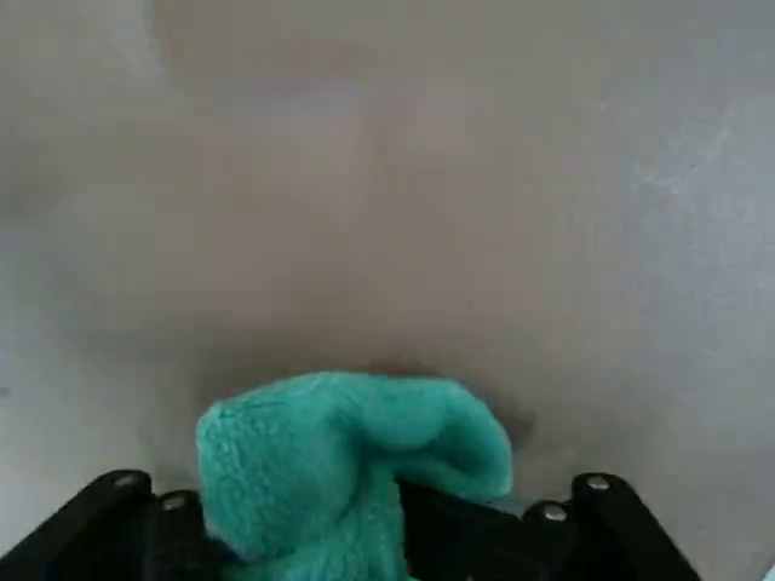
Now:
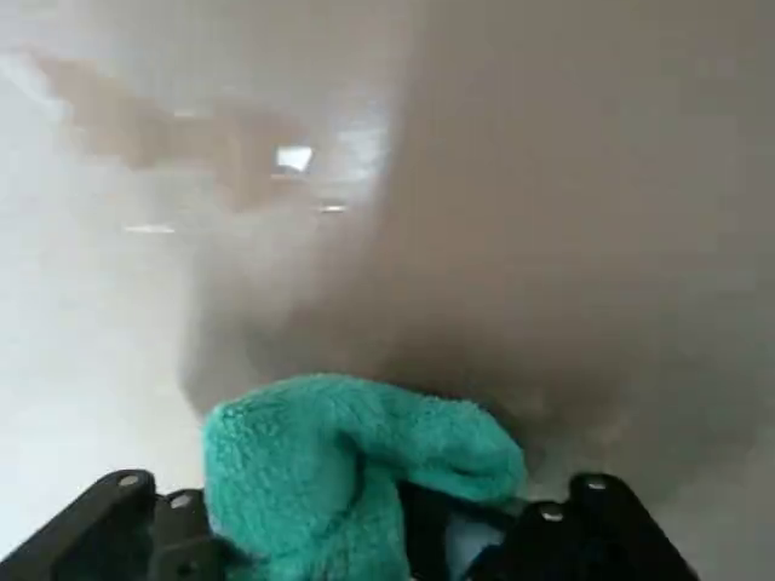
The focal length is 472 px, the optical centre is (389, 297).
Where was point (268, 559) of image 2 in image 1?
moved
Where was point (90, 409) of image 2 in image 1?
out of view
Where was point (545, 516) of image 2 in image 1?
on the gripper
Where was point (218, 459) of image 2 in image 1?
moved
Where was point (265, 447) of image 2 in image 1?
moved
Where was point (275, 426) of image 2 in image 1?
moved
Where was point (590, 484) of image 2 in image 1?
on the gripper
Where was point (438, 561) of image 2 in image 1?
on the gripper
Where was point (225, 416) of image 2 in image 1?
moved
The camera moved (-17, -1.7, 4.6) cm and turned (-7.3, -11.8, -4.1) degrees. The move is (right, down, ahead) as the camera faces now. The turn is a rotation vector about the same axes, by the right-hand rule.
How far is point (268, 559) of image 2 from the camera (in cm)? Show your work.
Same point in image 1: it moved, so can't triangulate
Depth by eye ≈ 9.4 cm
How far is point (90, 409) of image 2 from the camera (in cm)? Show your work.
Same point in image 1: out of view, so can't triangulate
Depth by eye ≈ 16.4 cm
